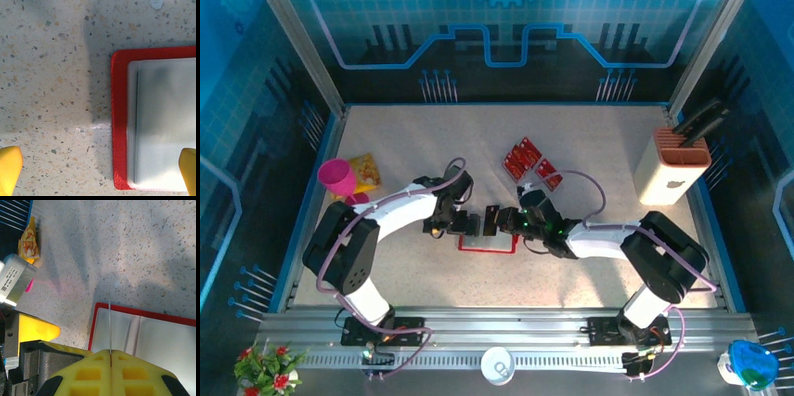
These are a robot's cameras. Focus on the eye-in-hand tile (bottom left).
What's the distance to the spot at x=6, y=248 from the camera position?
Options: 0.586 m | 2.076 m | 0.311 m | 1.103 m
0.586 m
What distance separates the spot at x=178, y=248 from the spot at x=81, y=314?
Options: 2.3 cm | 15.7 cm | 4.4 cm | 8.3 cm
15.7 cm
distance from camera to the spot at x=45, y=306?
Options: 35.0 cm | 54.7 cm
35.0 cm
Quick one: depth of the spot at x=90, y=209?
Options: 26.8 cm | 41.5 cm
26.8 cm
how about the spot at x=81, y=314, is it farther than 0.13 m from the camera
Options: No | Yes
Yes
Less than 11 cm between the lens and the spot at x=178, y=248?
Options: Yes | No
No
